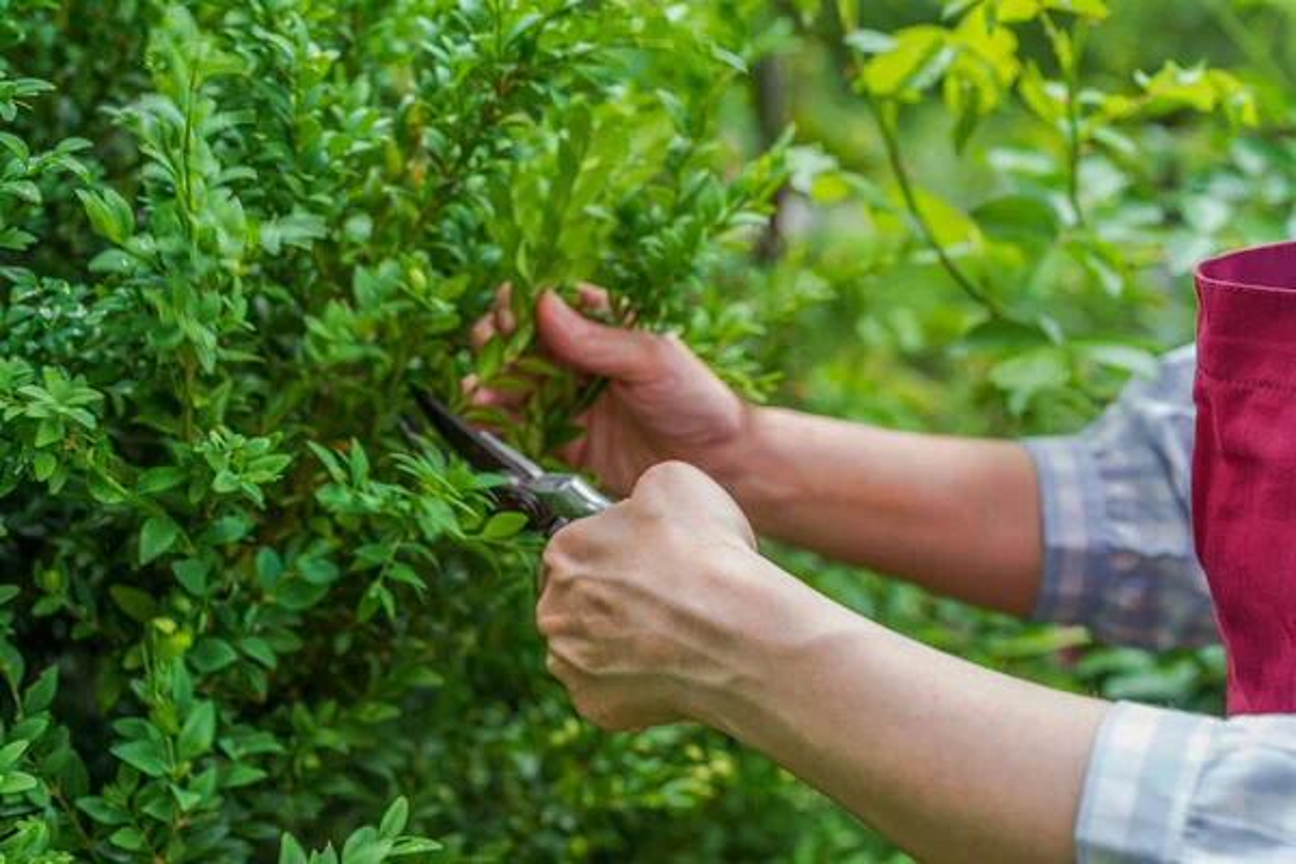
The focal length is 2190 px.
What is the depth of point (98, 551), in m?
0.864
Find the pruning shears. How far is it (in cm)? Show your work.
Pixel: (515, 469)
Endpoints: (413, 394), (584, 517)
Apparent size = sqrt((584 - 413)^2 + (517 - 394)^2) = 211 px
True size ≈ 8.5 cm
Distance = focal length * true size / apparent size = 2190 * 8.5 / 211 = 88.2 cm
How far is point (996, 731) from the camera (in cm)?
77.5
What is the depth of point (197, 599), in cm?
84.7
